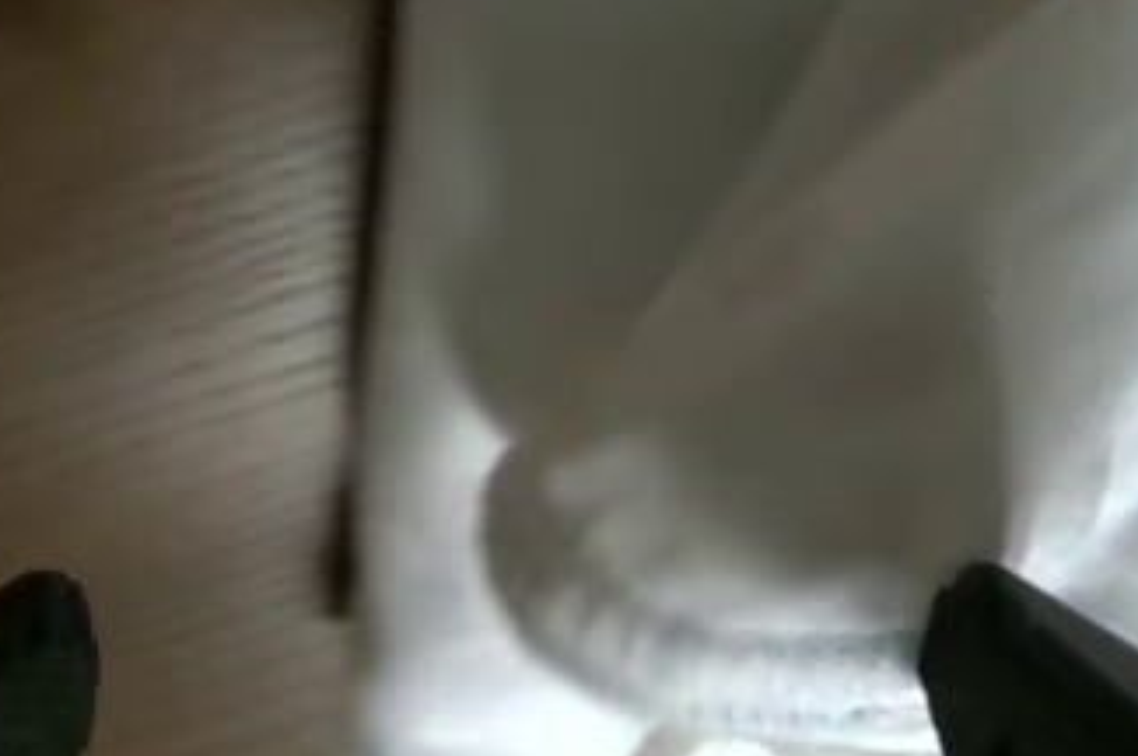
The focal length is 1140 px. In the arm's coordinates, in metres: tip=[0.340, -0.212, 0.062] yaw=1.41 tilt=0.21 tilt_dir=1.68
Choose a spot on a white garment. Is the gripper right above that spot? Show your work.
White garment: pixel (1010, 141)
Going straight down, the gripper lands at: (429, 345)
Offset right in the image ~ 0.054 m
Offset up in the image ~ 0.033 m
Image right, in the arm's axes = (cos(yaw), sin(yaw)) = (cos(1.41), sin(1.41)) = (0.160, 0.987)
Image up, in the arm's axes = (-sin(yaw), cos(yaw)) = (-0.987, 0.160)
Move = offset right * image right + offset up * image up = 0.054 * (0.160, 0.987) + 0.033 * (-0.987, 0.160) = (-0.024, 0.059) m
Target = tip + move = (0.340, -0.212) + (-0.024, 0.059) = (0.316, -0.153) m
Length of the move = sqrt((-0.024)**2 + 0.059**2) = 0.064 m
Lined up (within 0.02 m)? 0.064 >= 0.02, so no
